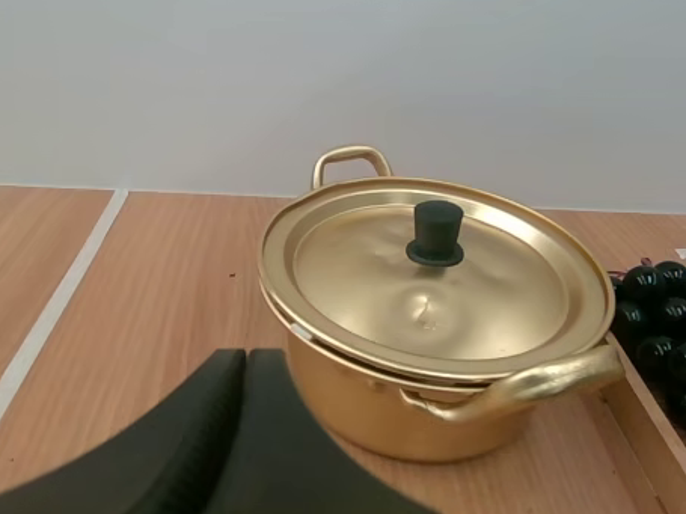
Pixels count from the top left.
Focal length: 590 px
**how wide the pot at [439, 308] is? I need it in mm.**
156 millimeters

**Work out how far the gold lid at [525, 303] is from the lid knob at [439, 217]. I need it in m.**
0.055 meters

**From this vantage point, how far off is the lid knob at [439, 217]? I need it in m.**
0.272 meters

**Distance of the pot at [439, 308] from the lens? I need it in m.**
0.257 meters

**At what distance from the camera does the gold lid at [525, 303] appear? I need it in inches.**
10.5 inches

